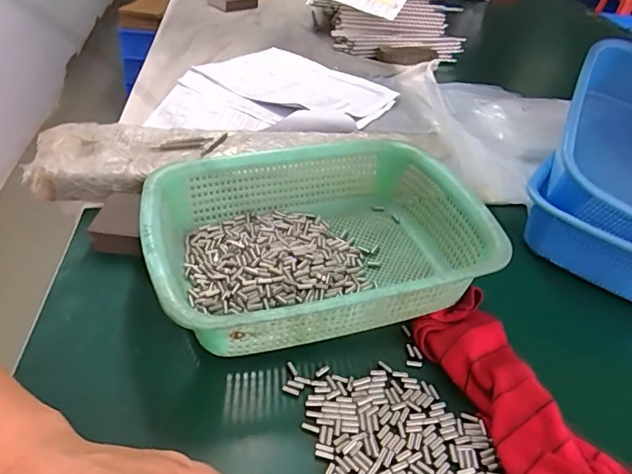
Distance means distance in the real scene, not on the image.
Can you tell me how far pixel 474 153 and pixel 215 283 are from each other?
47.9 centimetres

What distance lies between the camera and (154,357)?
40.3cm

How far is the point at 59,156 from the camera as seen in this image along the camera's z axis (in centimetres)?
52.5

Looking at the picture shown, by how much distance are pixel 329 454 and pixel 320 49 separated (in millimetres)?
871

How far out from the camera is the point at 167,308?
0.348m

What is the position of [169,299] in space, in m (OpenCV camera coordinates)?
(-0.103, 0.044, 0.351)

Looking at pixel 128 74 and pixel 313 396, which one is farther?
pixel 128 74

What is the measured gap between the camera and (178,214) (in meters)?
0.495

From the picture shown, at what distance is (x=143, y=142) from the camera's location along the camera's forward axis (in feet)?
1.883

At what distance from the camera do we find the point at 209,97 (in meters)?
0.778

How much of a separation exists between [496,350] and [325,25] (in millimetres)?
905

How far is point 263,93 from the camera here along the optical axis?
2.755 feet

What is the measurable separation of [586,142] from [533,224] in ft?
0.690

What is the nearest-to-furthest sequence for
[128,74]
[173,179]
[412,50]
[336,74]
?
[173,179] < [336,74] < [412,50] < [128,74]

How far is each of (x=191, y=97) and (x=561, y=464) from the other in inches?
26.51

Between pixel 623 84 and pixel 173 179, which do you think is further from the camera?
pixel 623 84

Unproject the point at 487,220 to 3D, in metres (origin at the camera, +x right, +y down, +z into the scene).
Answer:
(0.153, -0.014, 0.445)

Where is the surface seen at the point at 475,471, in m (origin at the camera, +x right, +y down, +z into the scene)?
(0.112, 0.165, 0.351)

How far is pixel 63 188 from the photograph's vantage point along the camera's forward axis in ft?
1.700

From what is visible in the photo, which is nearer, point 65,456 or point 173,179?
point 65,456

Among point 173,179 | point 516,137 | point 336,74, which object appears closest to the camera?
point 173,179

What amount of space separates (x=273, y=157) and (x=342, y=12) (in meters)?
0.666

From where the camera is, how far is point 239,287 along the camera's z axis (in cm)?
43.3
